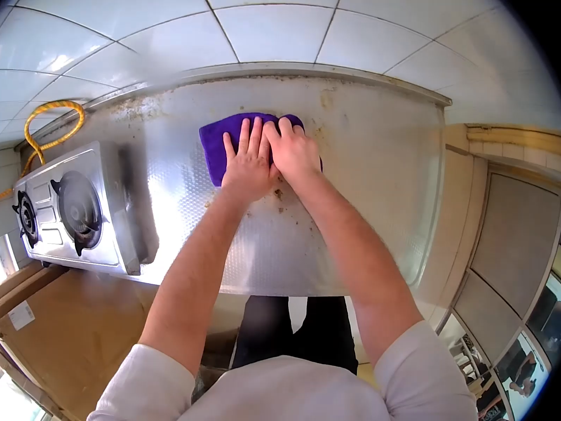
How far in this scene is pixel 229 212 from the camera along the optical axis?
34.3 centimetres

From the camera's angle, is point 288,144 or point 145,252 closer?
point 288,144

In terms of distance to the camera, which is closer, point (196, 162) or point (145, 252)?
point (196, 162)

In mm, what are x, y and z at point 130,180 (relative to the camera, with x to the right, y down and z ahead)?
(-383, -85, 457)

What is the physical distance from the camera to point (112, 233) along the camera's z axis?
0.406m

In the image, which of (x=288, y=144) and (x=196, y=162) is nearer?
(x=288, y=144)

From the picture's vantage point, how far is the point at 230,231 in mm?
336

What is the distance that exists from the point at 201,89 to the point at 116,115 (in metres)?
0.252

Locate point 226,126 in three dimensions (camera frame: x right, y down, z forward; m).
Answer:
(-0.110, -0.179, 0.424)

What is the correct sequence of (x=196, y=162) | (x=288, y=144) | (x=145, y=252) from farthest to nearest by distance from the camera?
(x=145, y=252), (x=196, y=162), (x=288, y=144)

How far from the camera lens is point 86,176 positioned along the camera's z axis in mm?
357

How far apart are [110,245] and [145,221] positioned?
0.118m

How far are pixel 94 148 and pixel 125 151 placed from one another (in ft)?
0.340

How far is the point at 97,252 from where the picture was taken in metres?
0.419

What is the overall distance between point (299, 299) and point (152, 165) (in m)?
0.850

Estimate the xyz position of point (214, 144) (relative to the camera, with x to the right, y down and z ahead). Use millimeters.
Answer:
(-138, -143, 431)

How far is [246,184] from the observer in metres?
0.394

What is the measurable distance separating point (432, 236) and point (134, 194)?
838 millimetres

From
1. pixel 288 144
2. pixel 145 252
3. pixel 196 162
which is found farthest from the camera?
pixel 145 252

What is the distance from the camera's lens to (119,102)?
397mm

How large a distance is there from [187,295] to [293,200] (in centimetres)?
30.8

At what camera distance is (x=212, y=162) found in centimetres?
44.6

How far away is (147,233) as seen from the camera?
1.640 feet
